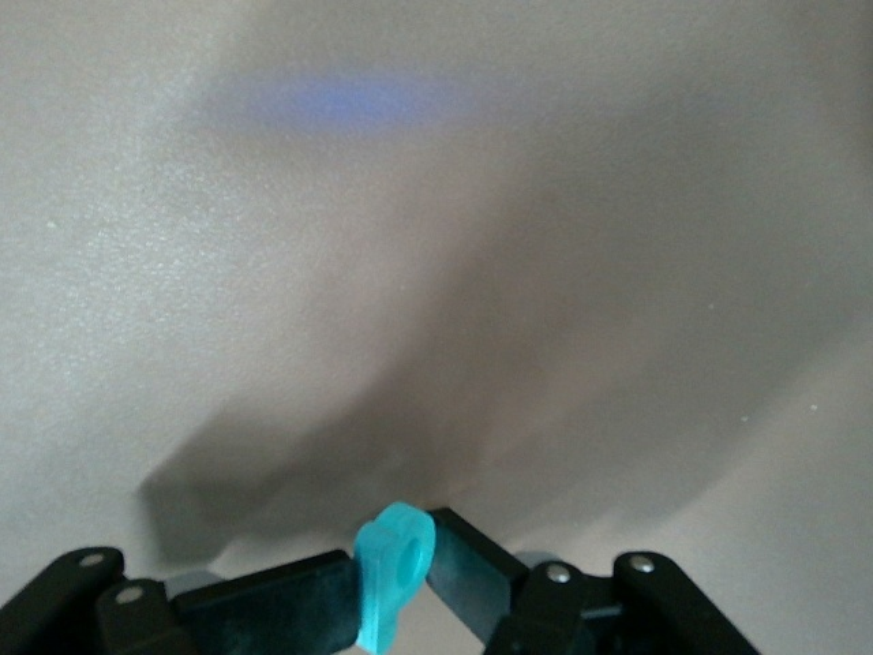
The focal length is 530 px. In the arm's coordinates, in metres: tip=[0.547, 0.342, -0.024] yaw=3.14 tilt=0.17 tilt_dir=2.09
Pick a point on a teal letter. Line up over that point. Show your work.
Teal letter: pixel (392, 565)
Going straight down, the gripper lands at: (405, 521)
Error right in the image ≈ -0.004 m
Error up in the image ≈ 0.015 m, after correcting for the viewing angle (in raw pixels, the point is below the landing spot)
Image right, in the arm's axes = (cos(yaw), sin(yaw)) = (cos(3.14), sin(3.14)) = (-1.000, 0.002)
Image up, in the arm's axes = (-sin(yaw), cos(yaw)) = (-0.002, -1.000)
Move = error right × image right + error up × image up = -0.004 × (-1.000, 0.002) + 0.015 × (-0.002, -1.000) = (0.004, -0.015) m
Goal = tip + move = (0.547, 0.342) + (0.004, -0.015) = (0.551, 0.327) m
Length of the move = √(0.004² + (-0.015)²) = 0.016 m
Lined up already (within 0.02 m)? 0.016 < 0.02, so yes
